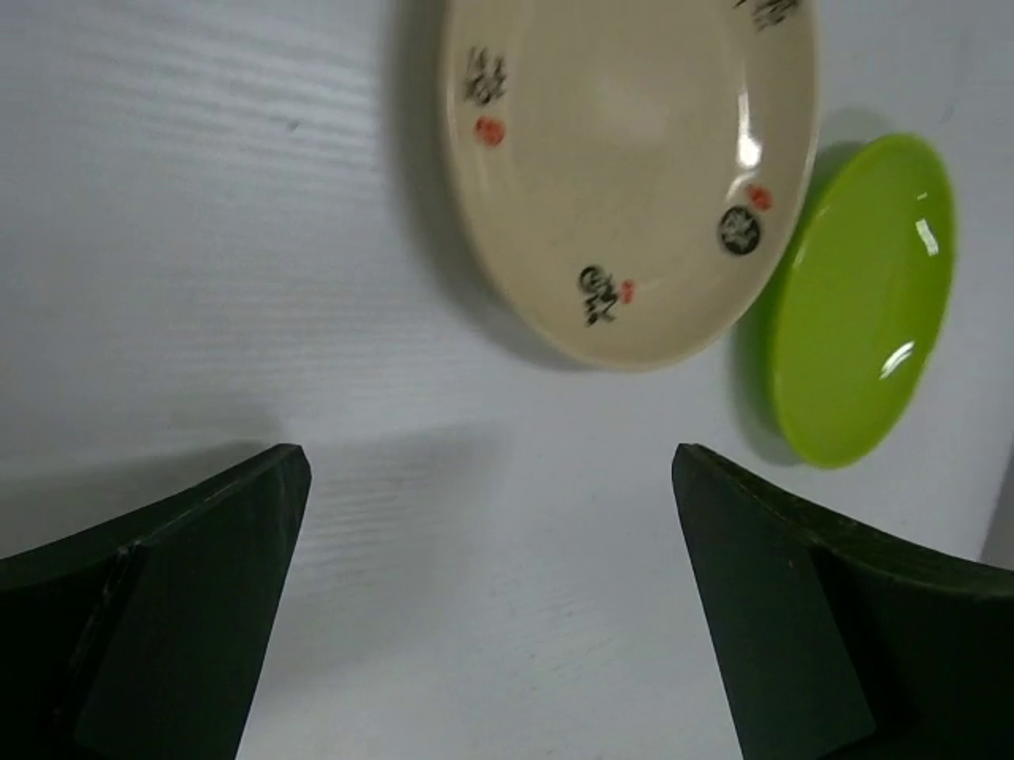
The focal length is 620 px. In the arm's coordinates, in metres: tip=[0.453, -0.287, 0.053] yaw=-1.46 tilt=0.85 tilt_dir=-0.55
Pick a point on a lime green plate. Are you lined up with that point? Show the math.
Lime green plate: pixel (864, 281)
Going straight down, the gripper lands at: (421, 421)
Gap right in the picture ≈ 0.227 m
Gap up in the picture ≈ 0.029 m
Picture right, in the arm's axes = (cos(yaw), sin(yaw)) = (cos(-1.46), sin(-1.46)) = (0.111, -0.994)
Picture up, in the arm's axes = (-sin(yaw), cos(yaw)) = (0.994, 0.111)
Move = gap right × picture right + gap up × picture up = 0.227 × (0.111, -0.994) + 0.029 × (0.994, 0.111) = (0.054, -0.222) m
Goal = tip + move = (0.453, -0.287) + (0.054, -0.222) = (0.507, -0.509) m
Distance to move = √(0.054² + (-0.222)²) = 0.228 m
Lined up (within 0.02 m)? 0.228 ≥ 0.02, so no
